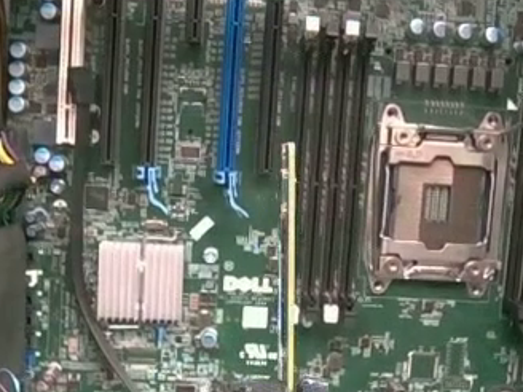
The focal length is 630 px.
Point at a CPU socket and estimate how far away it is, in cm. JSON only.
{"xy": [437, 179], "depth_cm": 34.0}
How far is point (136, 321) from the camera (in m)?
0.34
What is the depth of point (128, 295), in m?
0.33
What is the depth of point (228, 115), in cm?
32.5
